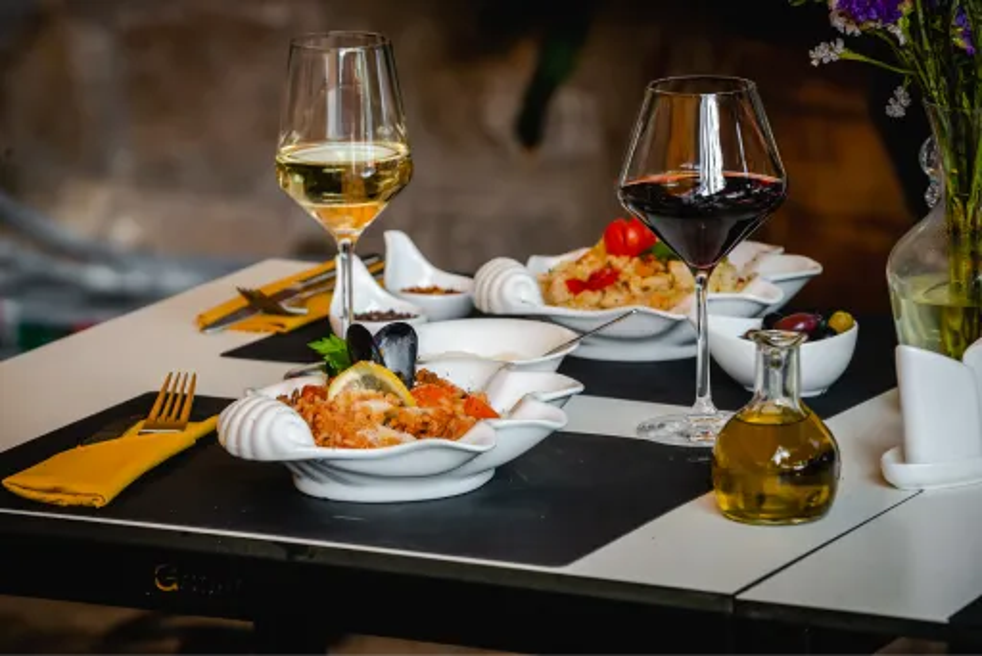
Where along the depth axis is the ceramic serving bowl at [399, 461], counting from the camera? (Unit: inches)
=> 63.6 in
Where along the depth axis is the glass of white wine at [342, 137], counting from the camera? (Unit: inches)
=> 73.1 in
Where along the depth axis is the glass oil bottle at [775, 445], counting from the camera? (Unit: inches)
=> 62.2 in
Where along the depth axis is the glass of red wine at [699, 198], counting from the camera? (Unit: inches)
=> 68.9 in
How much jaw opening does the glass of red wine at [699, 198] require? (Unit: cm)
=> 10.3 cm
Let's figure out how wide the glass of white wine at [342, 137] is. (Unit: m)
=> 0.084 m
